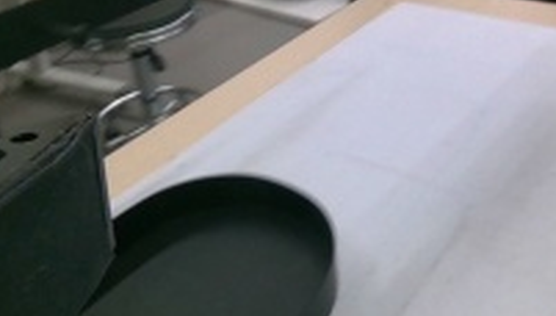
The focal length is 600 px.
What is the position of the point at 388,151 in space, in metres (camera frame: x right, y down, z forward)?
(0.092, -0.006, 0.491)

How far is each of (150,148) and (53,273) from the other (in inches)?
19.14

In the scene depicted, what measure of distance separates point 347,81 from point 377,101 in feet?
0.169

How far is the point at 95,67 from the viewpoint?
2137 mm

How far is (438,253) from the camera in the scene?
1.284 ft

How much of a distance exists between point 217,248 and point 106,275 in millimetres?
72

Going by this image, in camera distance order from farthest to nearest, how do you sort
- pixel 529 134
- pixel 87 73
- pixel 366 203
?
1. pixel 87 73
2. pixel 529 134
3. pixel 366 203

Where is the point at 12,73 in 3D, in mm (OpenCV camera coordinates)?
(-935, -304, 2198)

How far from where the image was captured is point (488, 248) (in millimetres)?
390

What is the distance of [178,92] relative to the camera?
1.712 metres

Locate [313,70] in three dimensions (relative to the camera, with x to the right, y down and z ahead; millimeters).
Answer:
(39, -91, 620)

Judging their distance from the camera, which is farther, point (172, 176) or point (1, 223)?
point (172, 176)

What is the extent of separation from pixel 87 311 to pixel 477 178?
11.22 inches

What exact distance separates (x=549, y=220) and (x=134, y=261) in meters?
0.283

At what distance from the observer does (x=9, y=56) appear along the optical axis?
288 millimetres

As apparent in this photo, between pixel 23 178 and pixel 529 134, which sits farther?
pixel 529 134

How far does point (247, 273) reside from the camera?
15.72 inches

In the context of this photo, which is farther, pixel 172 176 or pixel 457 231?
pixel 172 176

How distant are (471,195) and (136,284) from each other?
0.239 meters

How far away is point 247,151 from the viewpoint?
0.513 m

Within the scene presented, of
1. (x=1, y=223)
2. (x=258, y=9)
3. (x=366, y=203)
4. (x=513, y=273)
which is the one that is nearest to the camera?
(x=1, y=223)

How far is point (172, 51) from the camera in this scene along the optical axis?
2265mm

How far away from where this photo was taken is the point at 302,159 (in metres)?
0.494
